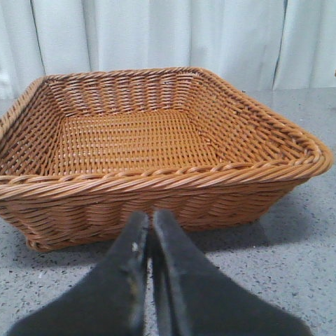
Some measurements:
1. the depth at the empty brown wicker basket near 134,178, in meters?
Somewhere near 0.198m.
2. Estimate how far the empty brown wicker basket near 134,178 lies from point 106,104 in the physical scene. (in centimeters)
It comes to 31.8cm.
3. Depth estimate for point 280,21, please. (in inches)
24.4in.
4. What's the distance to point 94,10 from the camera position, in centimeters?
58.1cm or so.
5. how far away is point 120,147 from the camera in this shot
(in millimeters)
382mm, roughly.
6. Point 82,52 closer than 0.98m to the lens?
yes
